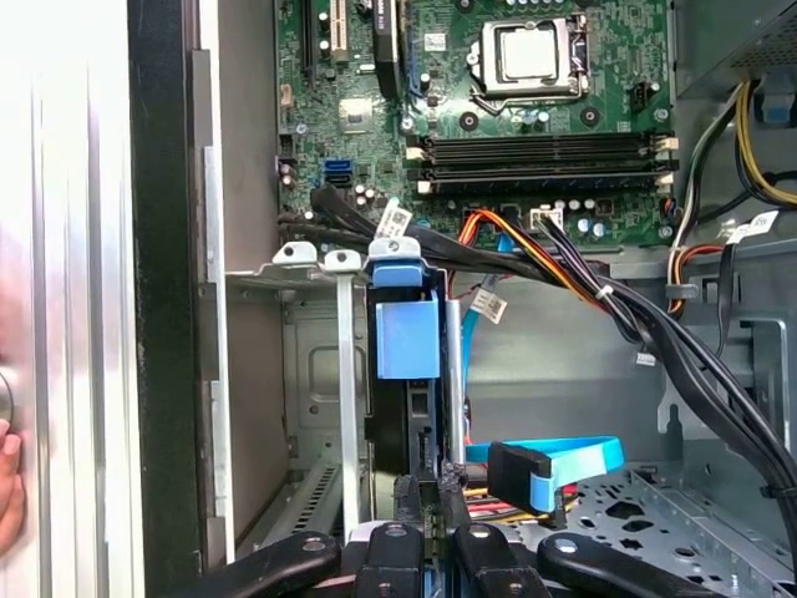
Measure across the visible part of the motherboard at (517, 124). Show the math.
True span ≈ 24.3 cm
Opposite edges: (279, 124), (671, 124)
Apparent span = 671 - 279 = 392 px
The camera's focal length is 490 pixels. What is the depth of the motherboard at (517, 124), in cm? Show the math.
Depth = focal length * true span / apparent span = 490 * 24.3 / 392 = 30.4 cm
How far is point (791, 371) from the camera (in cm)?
21.2
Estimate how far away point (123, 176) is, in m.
0.33
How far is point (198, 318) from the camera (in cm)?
15.6
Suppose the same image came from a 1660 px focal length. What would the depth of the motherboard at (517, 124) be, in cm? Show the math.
Depth = focal length * true span / apparent span = 1660 * 24.3 / 392 = 102.9 cm
